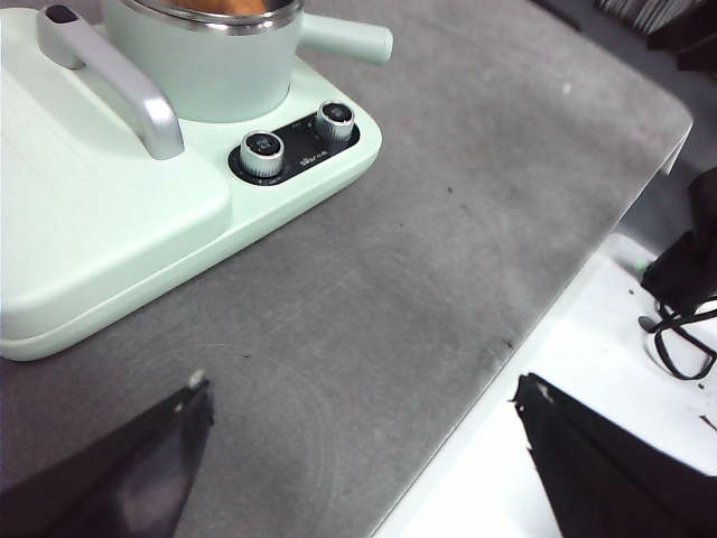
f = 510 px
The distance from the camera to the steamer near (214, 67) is 0.378 m.
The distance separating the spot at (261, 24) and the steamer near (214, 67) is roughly 0.047 m.
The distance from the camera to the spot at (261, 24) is 0.370 m.
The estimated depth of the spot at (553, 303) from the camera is 0.481 m.
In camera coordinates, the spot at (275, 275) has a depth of 0.416 m.
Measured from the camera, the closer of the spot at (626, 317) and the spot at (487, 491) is the spot at (487, 491).
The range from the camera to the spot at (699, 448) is 0.419 m.
